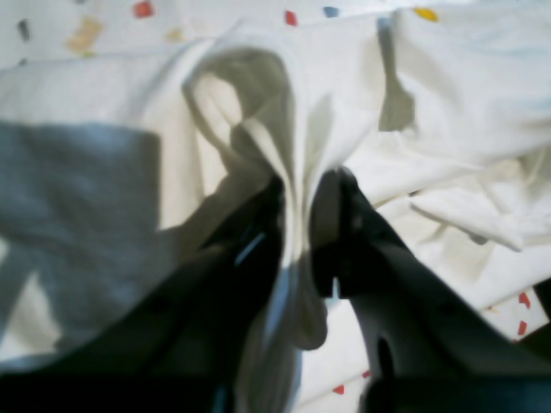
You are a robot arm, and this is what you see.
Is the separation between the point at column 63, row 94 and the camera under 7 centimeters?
no
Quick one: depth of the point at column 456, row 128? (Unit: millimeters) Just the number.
152
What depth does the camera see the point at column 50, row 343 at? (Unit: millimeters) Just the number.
122
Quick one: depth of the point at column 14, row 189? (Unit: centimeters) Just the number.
12.0
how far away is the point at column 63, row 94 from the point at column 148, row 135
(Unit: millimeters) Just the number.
33
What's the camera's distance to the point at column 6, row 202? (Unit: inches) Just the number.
4.7
